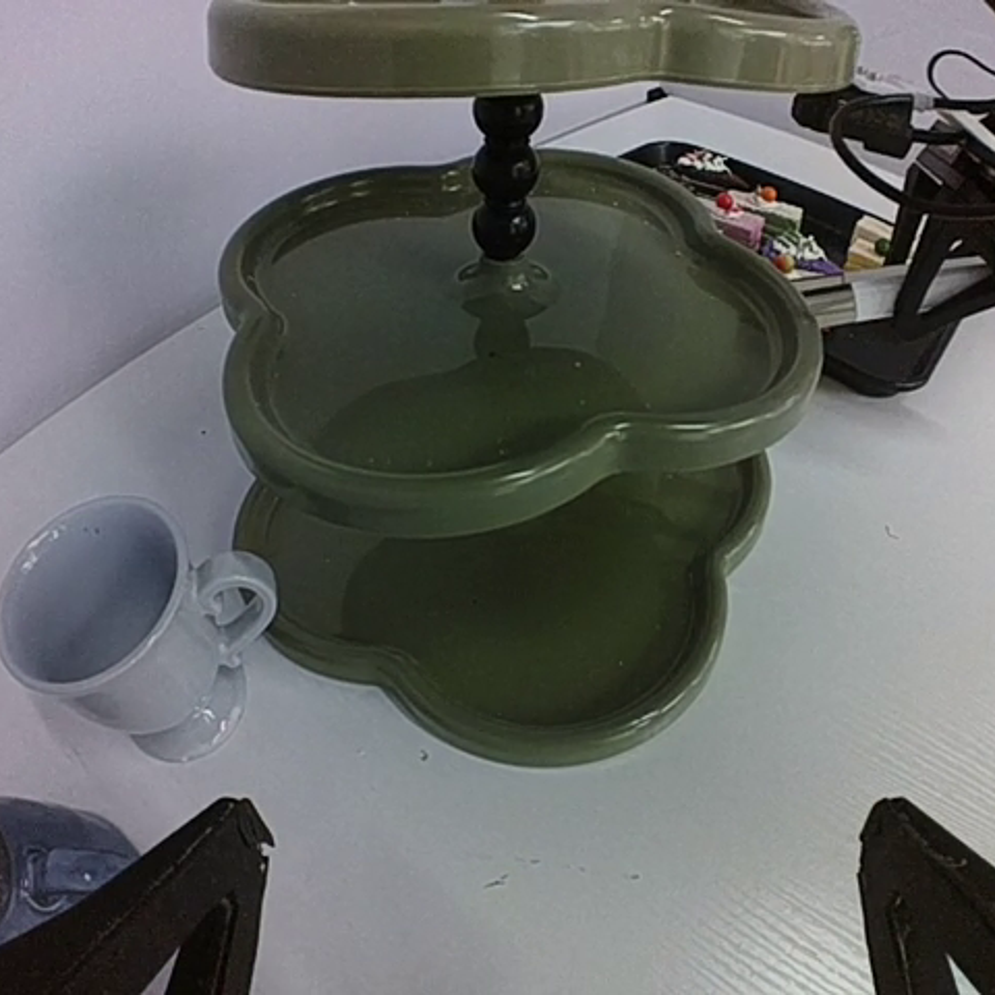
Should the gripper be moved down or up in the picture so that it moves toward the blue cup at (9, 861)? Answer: down
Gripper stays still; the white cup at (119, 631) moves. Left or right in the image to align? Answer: right
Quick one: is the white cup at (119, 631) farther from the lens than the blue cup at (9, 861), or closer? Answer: farther
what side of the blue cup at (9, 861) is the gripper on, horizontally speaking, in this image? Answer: right
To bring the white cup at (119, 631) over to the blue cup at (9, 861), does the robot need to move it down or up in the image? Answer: down
